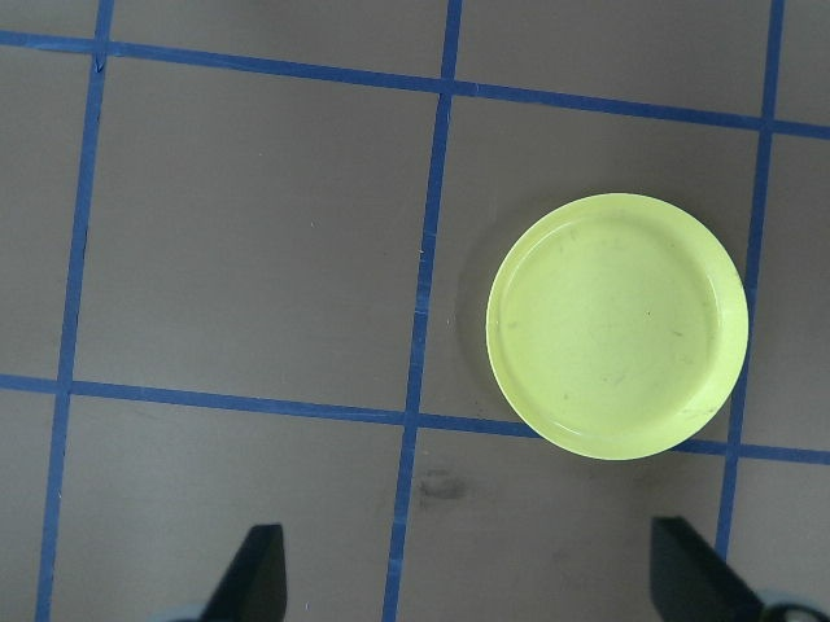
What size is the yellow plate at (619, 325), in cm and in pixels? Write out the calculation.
Actual size ≈ 18.6 cm
Opposite edges: (616, 193), (616, 460)
Size in pixels = 460 − 193 = 267 px
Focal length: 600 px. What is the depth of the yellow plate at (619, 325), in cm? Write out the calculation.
Depth = focal length × actual size / size in pixels = 600 × 18.6 / 267 = 41.8 cm
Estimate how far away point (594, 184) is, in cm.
42.8
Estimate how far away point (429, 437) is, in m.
0.43
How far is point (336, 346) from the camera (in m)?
0.42
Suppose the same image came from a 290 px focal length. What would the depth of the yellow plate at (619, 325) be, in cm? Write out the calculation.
Depth = focal length × actual size / size in pixels = 290 × 18.6 / 267 = 20.2 cm
